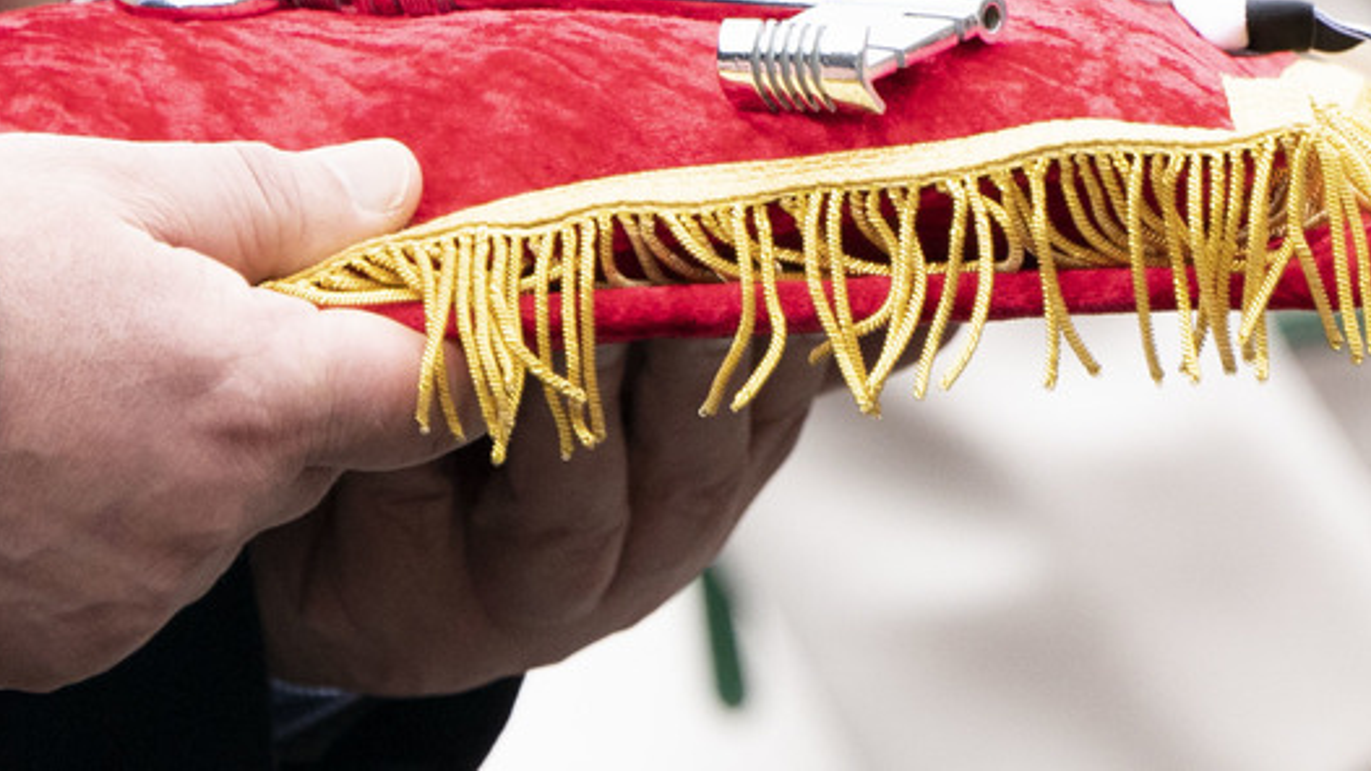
Query: please estimate depth for the key teeth
Use mm.
Result: About 605 mm.
Query: From the camera, how far is the red velvet pillow? Use mm.
Result: I'd say 613 mm.
Query: Roughly how far is the key teeth @ 793,66 from the red velvet pillow @ 791,204 in the actual scene? Use mm.
Result: approx 29 mm
